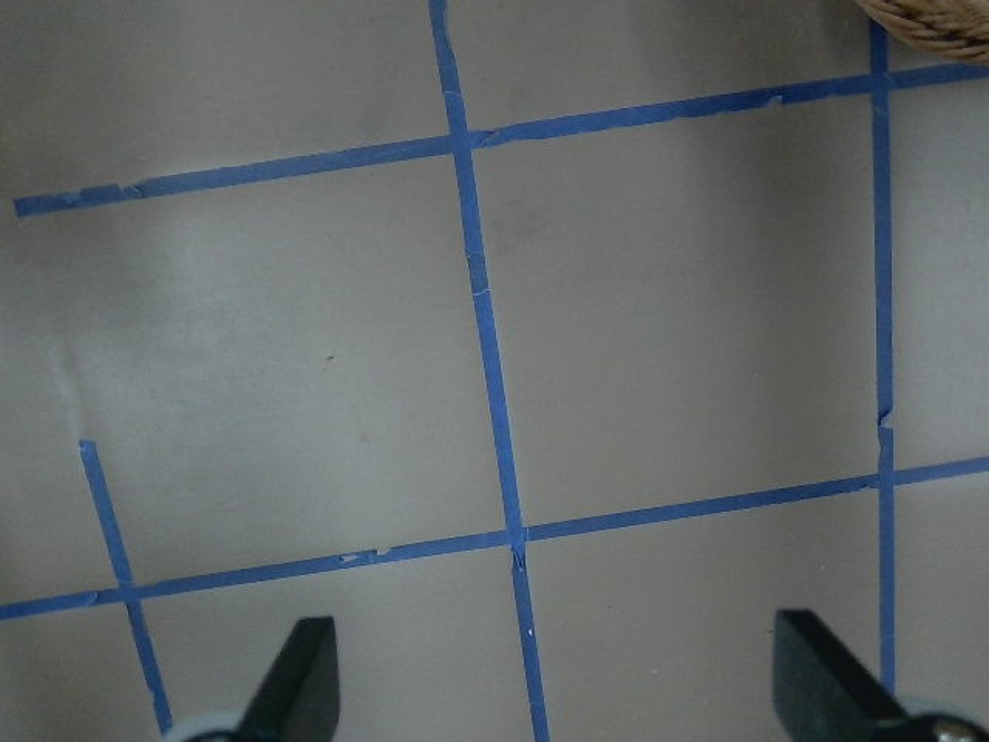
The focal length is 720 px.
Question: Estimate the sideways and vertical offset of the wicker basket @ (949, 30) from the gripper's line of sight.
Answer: 195 mm to the right and 195 mm up, then it's aligned.

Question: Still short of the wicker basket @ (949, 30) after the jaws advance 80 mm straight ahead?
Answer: Yes

